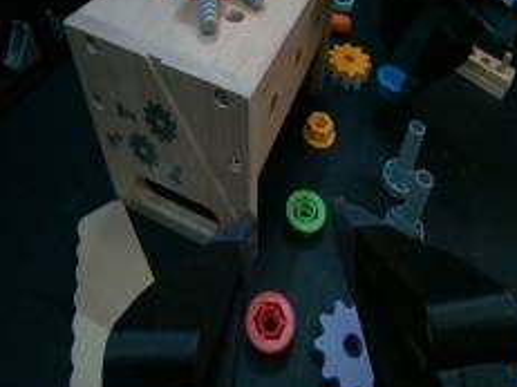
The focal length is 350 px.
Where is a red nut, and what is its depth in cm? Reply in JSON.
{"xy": [269, 318], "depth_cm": 23.1}
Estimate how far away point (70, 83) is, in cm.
34.9
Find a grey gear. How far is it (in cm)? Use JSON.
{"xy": [339, 347], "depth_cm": 21.9}
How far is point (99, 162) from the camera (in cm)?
29.6
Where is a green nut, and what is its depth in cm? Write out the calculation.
Position in the image: (303, 213)
Edge pixels: (285, 211), (325, 211)
Span in the image = 325 - 285 = 40 px
Physical span: about 3.2 cm
Depth = focal length * physical span / span in the image = 350 * 3.2 / 40 = 28.0 cm
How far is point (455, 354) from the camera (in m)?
0.064
